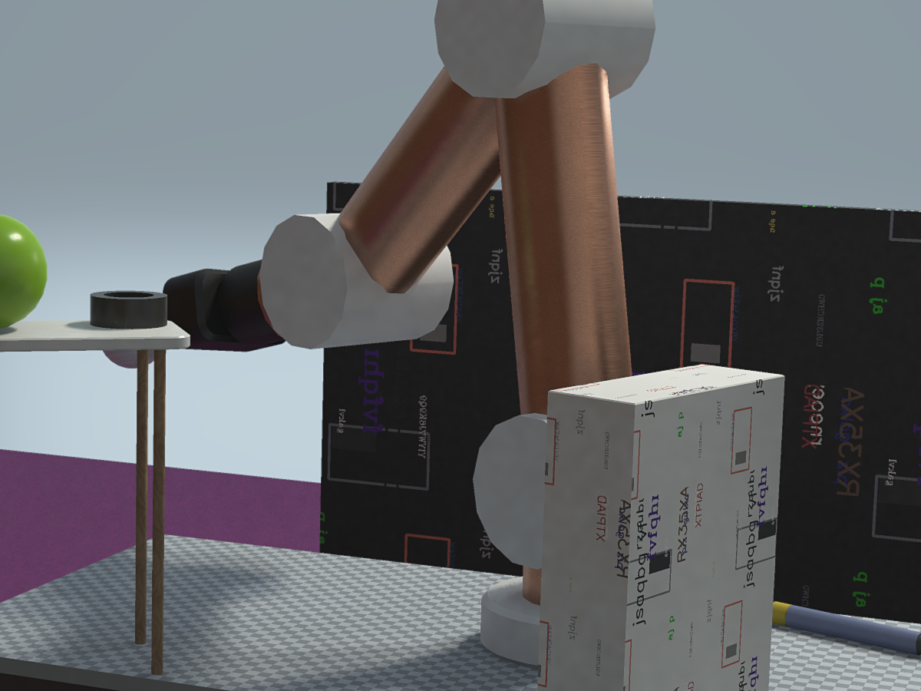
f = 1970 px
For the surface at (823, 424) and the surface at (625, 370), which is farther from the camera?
The surface at (823, 424).

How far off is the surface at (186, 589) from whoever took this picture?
~1.45 meters.

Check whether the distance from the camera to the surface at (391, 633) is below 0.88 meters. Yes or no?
No.

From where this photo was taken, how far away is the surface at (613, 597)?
~1.08 meters.

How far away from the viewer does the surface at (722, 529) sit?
~1.15 meters.

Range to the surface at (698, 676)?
~1.14 meters.

